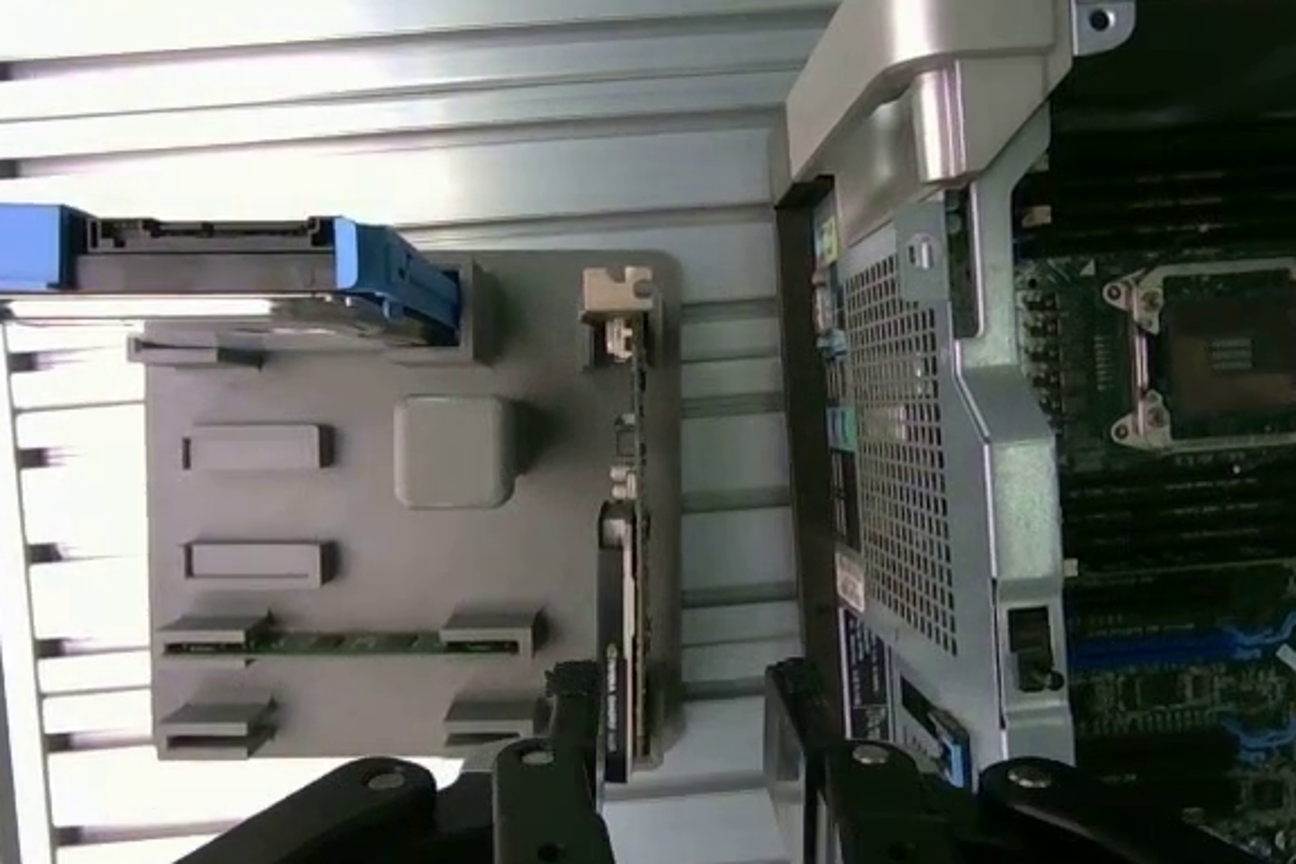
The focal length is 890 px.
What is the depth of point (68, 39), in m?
0.364
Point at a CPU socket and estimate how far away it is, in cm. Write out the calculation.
Location: (1234, 340)
Opposite edges: (1223, 265), (1232, 447)
Size in pixels = √((1232 - 1223)² + (447 - 265)²) = 182 px
True size ≈ 7.3 cm
Distance from the camera = focal length · true size / size in pixels = 890 · 7.3 / 182 = 35.7 cm
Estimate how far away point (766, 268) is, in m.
0.369
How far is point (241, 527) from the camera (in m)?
0.359
